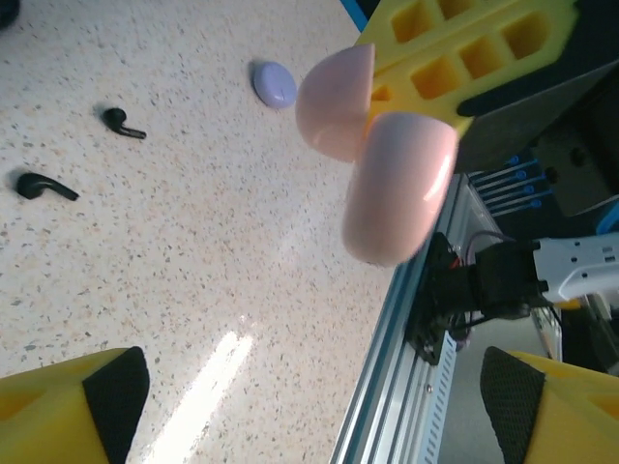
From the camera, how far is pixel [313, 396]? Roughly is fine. 35 cm
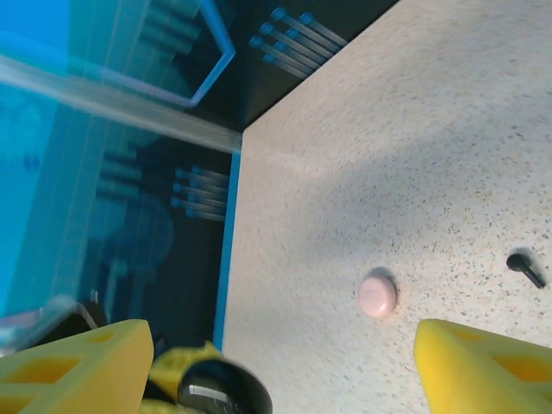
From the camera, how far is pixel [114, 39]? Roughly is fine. 60 cm
